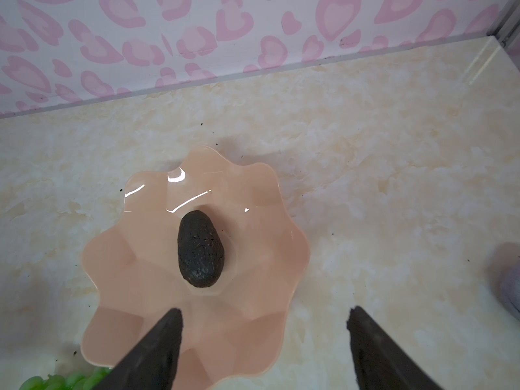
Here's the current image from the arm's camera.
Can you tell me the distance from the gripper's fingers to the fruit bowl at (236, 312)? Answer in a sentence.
The Euclidean distance from the gripper fingertips to the fruit bowl at (236, 312) is 17.5 centimetres.
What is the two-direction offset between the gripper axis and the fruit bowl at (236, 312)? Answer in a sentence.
It's 2.9 centimetres left and 13.6 centimetres down in the gripper's frame.
